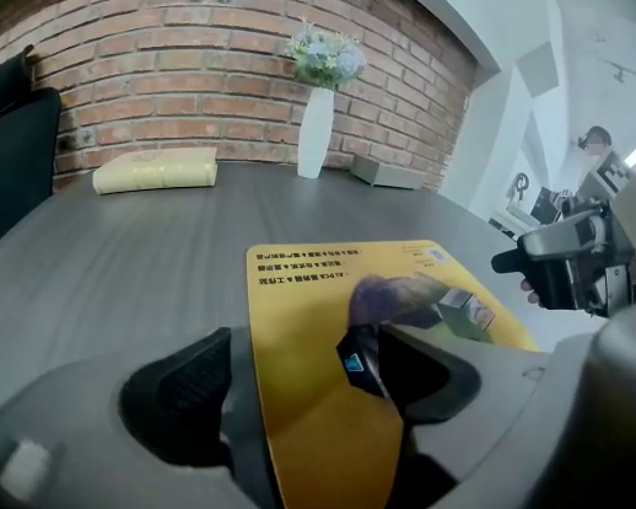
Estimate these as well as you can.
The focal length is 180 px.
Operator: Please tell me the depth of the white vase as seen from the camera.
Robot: 37.3 cm.
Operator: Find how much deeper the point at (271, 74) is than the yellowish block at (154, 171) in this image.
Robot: 11.9 cm.
